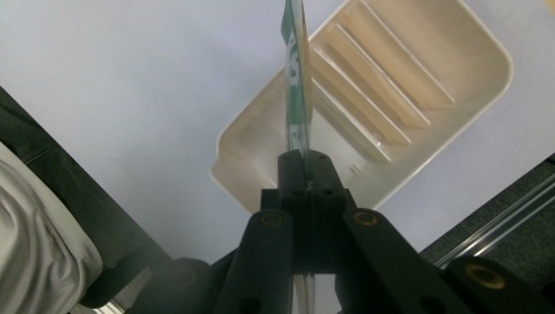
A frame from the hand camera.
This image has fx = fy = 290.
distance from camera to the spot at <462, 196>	0.33 m.
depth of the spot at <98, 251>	0.48 m.
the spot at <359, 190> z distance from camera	0.29 m.
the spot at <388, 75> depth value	0.29 m.
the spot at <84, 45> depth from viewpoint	0.31 m.
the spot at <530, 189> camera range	1.08 m.
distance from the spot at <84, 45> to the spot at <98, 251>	0.34 m.
